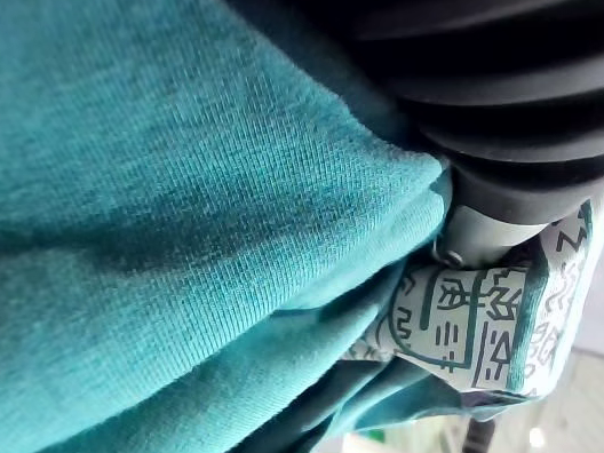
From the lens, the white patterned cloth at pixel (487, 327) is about eight centimetres away.
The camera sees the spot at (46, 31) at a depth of four centimetres.
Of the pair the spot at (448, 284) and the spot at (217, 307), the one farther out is the spot at (448, 284).
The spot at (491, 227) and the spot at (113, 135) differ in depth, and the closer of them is the spot at (113, 135).
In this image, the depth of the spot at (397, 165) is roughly six centimetres.
